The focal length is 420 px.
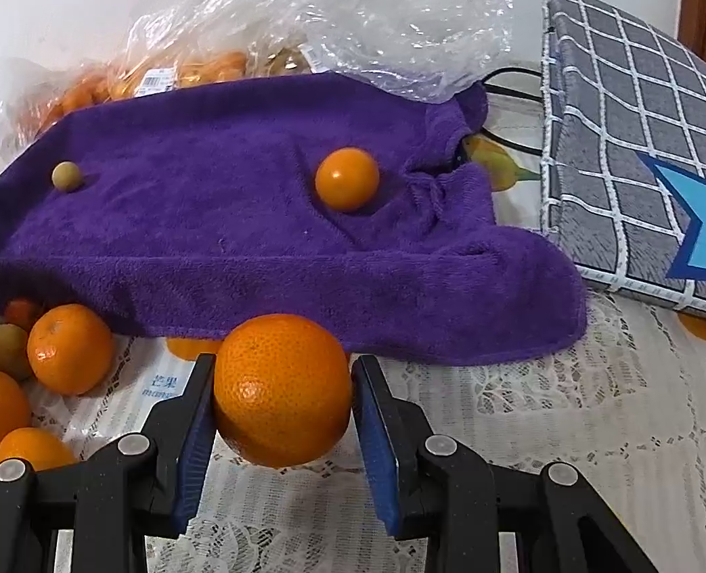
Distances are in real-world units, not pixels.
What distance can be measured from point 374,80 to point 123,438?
261 millimetres

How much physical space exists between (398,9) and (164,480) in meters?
0.334

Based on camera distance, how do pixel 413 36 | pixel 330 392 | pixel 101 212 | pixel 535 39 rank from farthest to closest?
pixel 535 39, pixel 413 36, pixel 101 212, pixel 330 392

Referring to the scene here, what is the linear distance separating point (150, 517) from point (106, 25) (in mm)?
563

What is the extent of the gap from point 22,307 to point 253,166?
0.163 meters

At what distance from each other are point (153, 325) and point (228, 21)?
1.133ft

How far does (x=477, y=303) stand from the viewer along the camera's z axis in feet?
0.456

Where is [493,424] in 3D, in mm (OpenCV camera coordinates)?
(51, 49, 137)

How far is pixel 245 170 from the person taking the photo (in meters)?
0.250

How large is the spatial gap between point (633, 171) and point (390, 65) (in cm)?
17.7

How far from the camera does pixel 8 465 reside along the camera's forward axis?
2.13 inches

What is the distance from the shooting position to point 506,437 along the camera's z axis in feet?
0.436

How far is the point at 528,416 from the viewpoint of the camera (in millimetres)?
137

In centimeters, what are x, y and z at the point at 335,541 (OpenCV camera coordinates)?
(-0.2, 7.9, 11.2)

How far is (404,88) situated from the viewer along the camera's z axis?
0.249 metres

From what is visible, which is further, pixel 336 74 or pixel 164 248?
pixel 336 74

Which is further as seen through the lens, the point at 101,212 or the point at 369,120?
the point at 369,120

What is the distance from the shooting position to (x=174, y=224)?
217 millimetres

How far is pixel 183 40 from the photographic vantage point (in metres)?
0.356

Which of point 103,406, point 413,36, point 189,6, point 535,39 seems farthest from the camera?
point 535,39

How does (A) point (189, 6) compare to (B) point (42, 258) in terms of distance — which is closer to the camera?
(B) point (42, 258)

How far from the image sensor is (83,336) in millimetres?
140

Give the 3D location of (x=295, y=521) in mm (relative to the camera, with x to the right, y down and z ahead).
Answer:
(-16, 75, 117)
